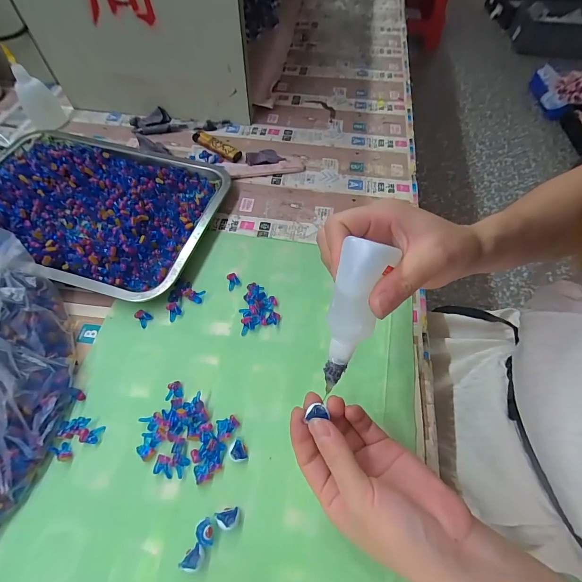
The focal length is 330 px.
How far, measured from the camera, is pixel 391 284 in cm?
18.2

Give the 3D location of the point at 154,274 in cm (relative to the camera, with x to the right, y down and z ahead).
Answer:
(-14.6, -1.8, 35.1)

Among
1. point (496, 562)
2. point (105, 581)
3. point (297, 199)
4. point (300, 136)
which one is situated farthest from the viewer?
point (300, 136)

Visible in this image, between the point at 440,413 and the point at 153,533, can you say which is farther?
the point at 440,413

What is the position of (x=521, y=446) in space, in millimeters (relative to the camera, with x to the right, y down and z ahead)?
(203, 136, 288)

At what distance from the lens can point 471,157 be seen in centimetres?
164.4

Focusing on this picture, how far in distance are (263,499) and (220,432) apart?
0.06 m

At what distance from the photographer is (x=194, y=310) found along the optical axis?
33.7cm

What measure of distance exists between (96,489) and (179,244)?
23.9 cm

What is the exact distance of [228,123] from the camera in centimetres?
50.9

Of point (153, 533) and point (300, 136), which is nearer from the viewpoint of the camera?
point (153, 533)

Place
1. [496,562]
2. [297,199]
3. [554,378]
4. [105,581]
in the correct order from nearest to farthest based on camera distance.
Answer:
[496,562]
[105,581]
[554,378]
[297,199]

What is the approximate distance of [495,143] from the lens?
1.72 m

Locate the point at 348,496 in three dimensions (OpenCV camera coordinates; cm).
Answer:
(3.4, 12.1, 19.3)

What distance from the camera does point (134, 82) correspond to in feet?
1.59

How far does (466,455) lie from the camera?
1.027 ft

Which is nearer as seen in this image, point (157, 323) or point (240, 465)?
point (240, 465)

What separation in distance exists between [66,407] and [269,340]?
0.18 m

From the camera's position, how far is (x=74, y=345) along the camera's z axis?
1.029ft

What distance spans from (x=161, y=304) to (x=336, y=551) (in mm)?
260

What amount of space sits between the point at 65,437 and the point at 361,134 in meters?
0.52

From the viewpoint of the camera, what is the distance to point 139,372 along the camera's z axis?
11.88 inches

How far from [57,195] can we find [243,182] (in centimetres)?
23.2
